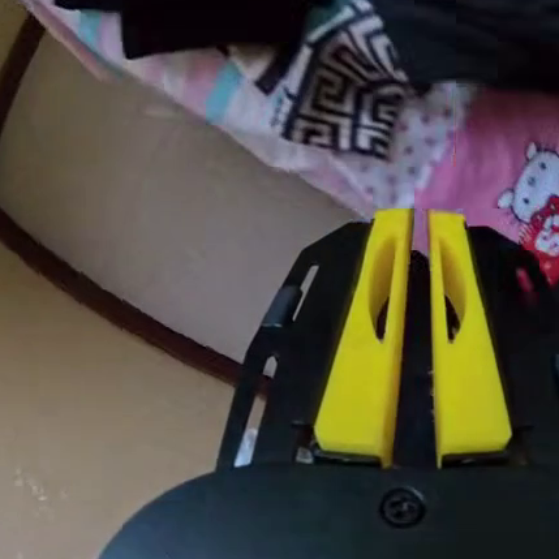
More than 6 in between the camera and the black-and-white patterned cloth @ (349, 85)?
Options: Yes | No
Yes
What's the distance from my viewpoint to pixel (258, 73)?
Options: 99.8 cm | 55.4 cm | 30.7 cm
30.7 cm
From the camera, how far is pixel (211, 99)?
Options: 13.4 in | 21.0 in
13.4 in
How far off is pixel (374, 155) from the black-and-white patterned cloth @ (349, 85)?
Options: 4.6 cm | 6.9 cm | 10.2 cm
6.9 cm
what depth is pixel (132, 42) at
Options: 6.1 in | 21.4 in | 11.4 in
11.4 in
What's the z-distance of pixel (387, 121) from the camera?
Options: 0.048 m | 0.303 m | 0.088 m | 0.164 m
0.303 m
